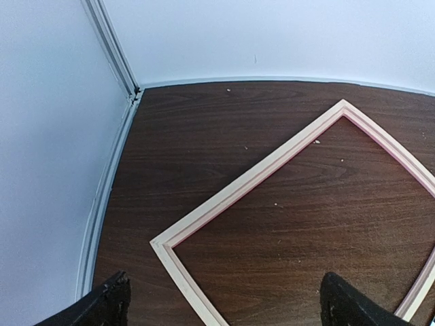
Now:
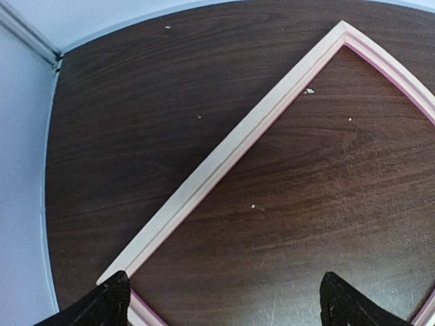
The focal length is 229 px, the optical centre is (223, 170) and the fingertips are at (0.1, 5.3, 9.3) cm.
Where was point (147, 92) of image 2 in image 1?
[212, 127]
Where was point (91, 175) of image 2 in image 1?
[160, 171]
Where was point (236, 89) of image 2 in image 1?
[271, 135]
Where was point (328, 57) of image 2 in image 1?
[331, 122]
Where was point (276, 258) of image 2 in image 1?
[288, 239]
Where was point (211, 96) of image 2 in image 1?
[255, 137]
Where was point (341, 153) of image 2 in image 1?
[335, 179]
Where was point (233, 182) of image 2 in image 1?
[264, 188]
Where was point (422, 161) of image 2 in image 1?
[394, 190]
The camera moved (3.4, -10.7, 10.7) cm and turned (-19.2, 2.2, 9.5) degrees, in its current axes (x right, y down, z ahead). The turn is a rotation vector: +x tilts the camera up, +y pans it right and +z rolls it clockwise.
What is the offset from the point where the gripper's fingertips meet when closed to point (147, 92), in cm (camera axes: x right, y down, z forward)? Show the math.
In image 1: (212, 127)
Lens distortion: too large to triangulate
Estimated depth ≈ 25.7 cm
Right of the camera ≈ -9.1 cm
Down from the camera ≈ -9.5 cm
Offset = (right, down, depth) − fingertips = (-9.1, -9.5, 25.7) − (0.1, 5.3, 9.3) = (-9.2, -14.8, 16.4) cm
Between the fingers? no
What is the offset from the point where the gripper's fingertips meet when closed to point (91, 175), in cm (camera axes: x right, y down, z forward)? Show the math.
In image 1: (160, 171)
Lens distortion: noticeable, but triangulation still works here
Corrected for the turn = (160, 171) rotated by (19.2, -2.2, -9.5) degrees = (141, 103)
Disparity in y = 103 − 175 = -72 px
Pixels from centre = 103 − 170 = -67 px
Depth = (focal length × move down − pixels from centre × move ahead) / disparity = (229 × (-10.7) − (-67) × 10.7) / (-72) = (-2450.3 − (-716.9)) / (-72) = -1733.4 / (-72) = 24.1 cm
Right of the camera ≈ -15.7 cm
Down from the camera ≈ 0.6 cm
Offset = (right, down, depth) − fingertips = (-15.7, 0.6, 24.1) − (0.1, 5.3, 9.3) = (-15.8, -4.7, 14.8) cm
Between the fingers? no
